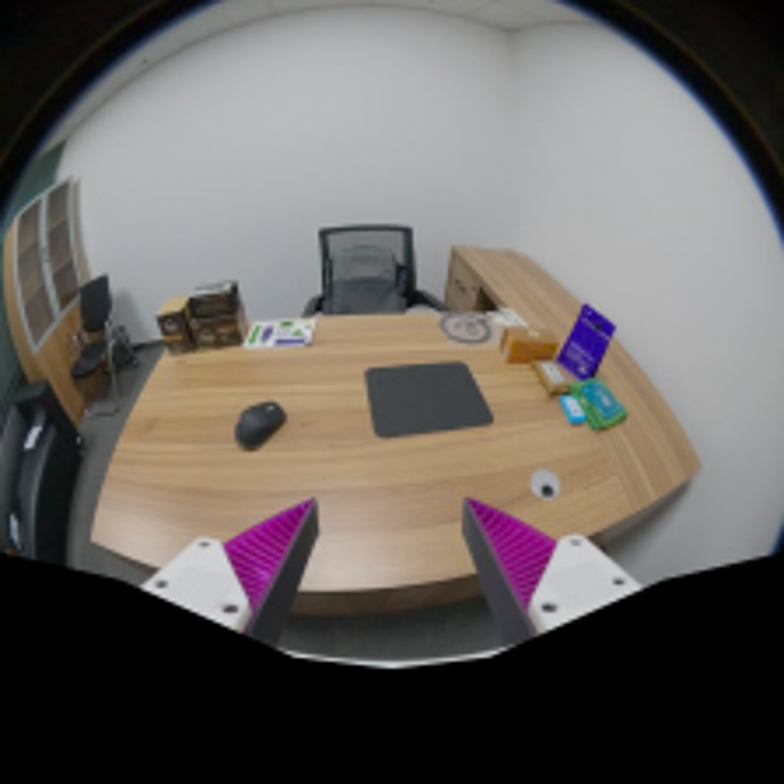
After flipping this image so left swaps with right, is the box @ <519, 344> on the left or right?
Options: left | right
left
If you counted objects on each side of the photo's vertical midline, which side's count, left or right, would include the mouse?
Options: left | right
left
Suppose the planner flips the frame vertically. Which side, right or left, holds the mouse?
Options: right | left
left
